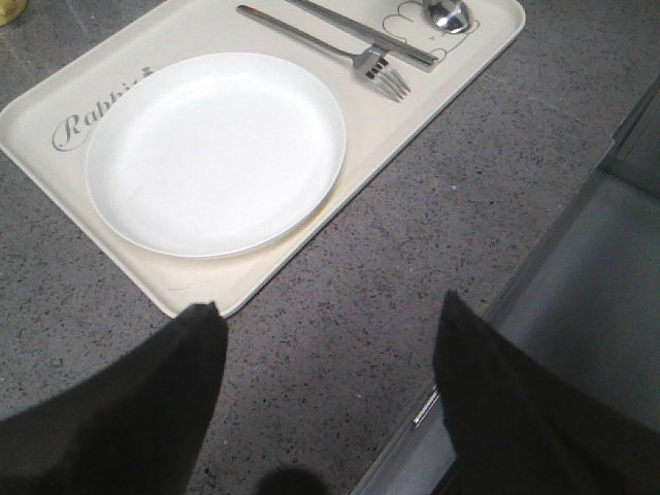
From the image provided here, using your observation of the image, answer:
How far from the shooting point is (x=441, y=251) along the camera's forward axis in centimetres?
32.8

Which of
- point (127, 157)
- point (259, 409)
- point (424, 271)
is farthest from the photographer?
point (127, 157)

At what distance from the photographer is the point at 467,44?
42.1 centimetres

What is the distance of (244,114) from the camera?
1.289ft

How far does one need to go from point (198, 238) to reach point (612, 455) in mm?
301

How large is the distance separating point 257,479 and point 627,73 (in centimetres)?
39.0

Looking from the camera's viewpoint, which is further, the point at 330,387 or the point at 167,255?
the point at 167,255

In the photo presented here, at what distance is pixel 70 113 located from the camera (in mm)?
408

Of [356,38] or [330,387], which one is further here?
[356,38]

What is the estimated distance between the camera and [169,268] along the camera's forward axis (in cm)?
33.0

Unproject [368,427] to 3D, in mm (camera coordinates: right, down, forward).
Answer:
(21, 110, 277)

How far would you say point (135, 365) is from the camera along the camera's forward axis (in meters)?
0.09

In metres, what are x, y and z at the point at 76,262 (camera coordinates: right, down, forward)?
(-0.169, 0.025, 0.340)

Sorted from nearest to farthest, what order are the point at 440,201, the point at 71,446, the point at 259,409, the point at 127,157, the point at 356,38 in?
the point at 71,446 → the point at 259,409 → the point at 440,201 → the point at 127,157 → the point at 356,38

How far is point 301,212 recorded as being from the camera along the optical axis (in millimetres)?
340

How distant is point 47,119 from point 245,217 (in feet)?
0.64

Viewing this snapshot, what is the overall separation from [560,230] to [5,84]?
463mm

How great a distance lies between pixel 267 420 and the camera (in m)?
0.28

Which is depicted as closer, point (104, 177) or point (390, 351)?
point (390, 351)

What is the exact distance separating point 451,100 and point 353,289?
0.17 m

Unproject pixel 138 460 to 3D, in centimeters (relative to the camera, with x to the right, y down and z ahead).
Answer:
(-3.0, 3.7, 8.0)

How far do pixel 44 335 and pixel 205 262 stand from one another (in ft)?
0.35

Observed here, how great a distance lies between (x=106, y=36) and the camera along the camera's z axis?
1.510 feet
